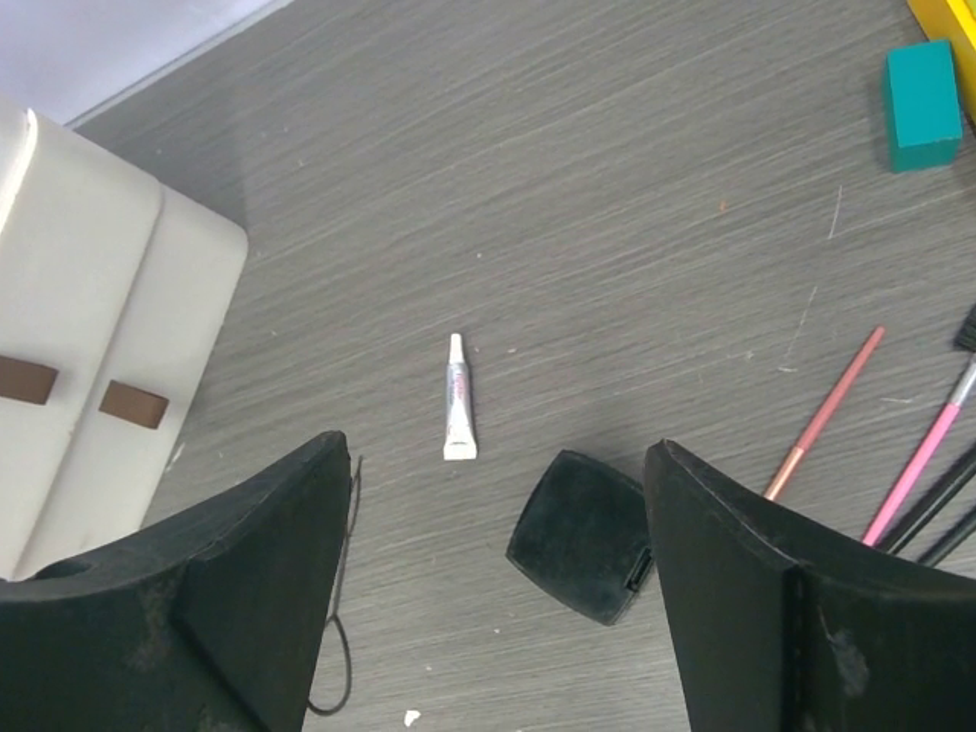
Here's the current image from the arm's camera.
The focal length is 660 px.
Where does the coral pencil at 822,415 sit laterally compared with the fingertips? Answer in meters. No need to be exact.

Measured sideways from the fingers, the position of the coral pencil at 822,415 is 0.15 m right.

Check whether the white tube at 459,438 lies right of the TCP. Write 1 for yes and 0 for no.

0

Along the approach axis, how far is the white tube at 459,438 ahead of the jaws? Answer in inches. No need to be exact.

The remaining forward travel before the fingers are even with the white tube at 459,438 is 5 in.

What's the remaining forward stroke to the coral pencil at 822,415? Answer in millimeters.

Counting only the direction the gripper points, the coral pencil at 822,415 is ahead of the jaw tips by 96 mm.

